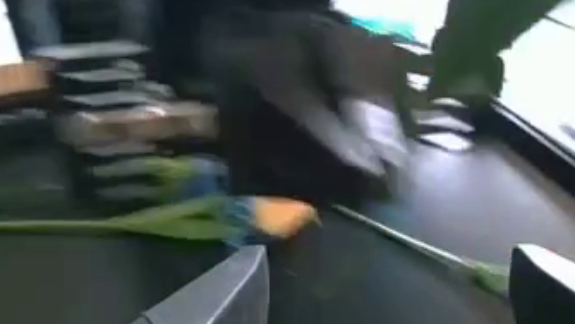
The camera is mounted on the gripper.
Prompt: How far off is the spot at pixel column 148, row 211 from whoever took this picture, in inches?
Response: Roughly 18.2in.

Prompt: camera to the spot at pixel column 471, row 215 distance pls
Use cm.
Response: Roughly 47.3cm.

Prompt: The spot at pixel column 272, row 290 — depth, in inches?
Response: Roughly 16.1in.

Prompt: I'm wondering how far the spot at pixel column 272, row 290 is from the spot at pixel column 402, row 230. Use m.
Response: Roughly 0.123m.

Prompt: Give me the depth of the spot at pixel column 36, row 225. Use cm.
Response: Roughly 46.7cm.

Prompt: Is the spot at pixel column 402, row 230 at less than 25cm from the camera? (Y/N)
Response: N.

